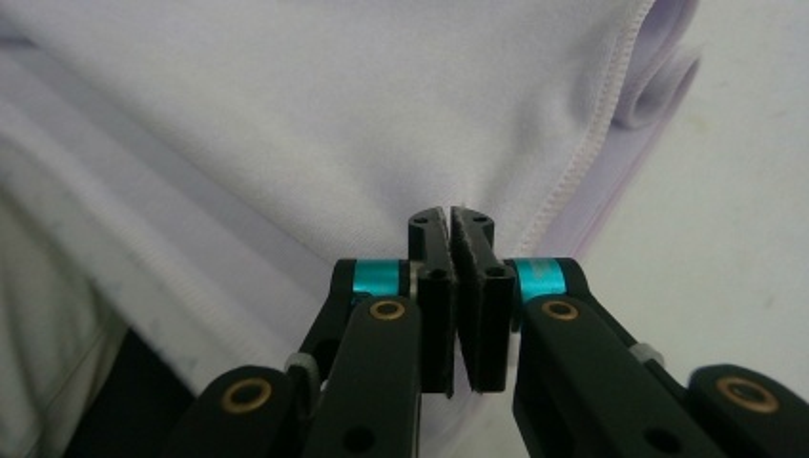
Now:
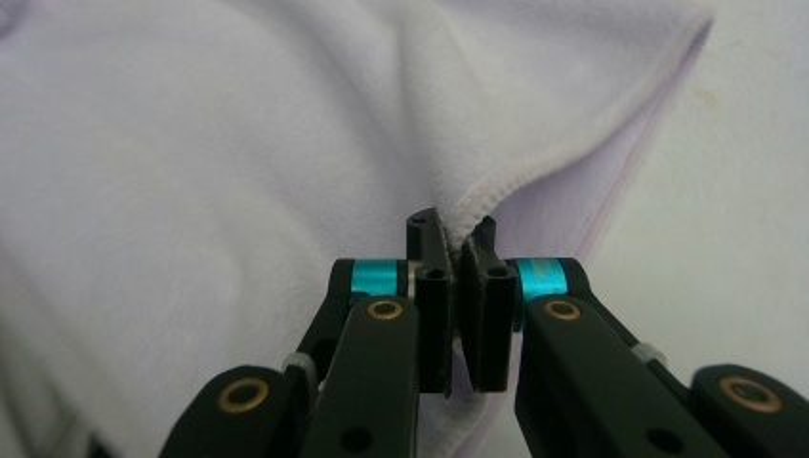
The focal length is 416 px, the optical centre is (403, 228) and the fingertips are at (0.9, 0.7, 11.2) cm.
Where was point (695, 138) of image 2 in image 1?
[688, 153]
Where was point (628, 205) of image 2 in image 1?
[631, 200]
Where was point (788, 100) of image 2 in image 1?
[762, 132]
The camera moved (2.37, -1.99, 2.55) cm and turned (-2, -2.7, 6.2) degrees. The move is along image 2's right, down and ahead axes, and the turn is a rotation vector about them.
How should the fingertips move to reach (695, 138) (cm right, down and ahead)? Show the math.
Match in image 1: (688, 153)
Lens distortion: small
With the camera's turn undone = (688, 153) rotated by (2, 2.7, -6.2) degrees = (709, 102)
Shift in y = 102 - 138 = -36 px
Pixels from centre = 102 - 228 = -126 px
Depth = (focal length * move down - pixels from centre * move ahead) / shift = (416 * (-1.99) - (-126) * 2.55) / (-36) = (-827.84 - (-321.3)) / (-36) = -506.54 / (-36) = 14.1 cm
Right of the camera = (x - centre x) * depth / focal length = (695 - 403) * 14.1 / 416 = 9.9 cm
Down from the camera = (y - centre y) * depth / focal length = (138 - 228) * 14.1 / 416 = -3.1 cm
Offset = (right, down, depth) - fingertips = (9.9, -3.1, 14.1) - (0.9, 0.7, 11.2) = (9.0, -3.8, 2.9) cm
If I closed now, would that point be between the fingertips? no
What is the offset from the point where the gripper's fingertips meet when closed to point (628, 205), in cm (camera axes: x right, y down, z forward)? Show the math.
Match in image 1: (631, 200)
Lens distortion: small
With the camera's turn undone = (631, 200) rotated by (2, 2.7, -6.2) degrees = (653, 158)
Shift in y = 158 - 205 = -47 px
Pixels from centre = 158 - 228 = -70 px
Depth = (focal length * move down - pixels from centre * move ahead) / shift = (416 * (-1.99) - (-70) * 2.55) / (-47) = (-827.84 - (-178.5)) / (-47) = -649.34 / (-47) = 13.8 cm
Right of the camera = (x - centre x) * depth / focal length = (628 - 403) * 13.8 / 416 = 7.5 cm
Down from the camera = (y - centre y) * depth / focal length = (205 - 228) * 13.8 / 416 = -0.8 cm
Offset = (right, down, depth) - fingertips = (7.5, -0.8, 13.8) - (0.9, 0.7, 11.2) = (6.6, -1.5, 2.6) cm
If I closed now, would that point be between the fingertips? no
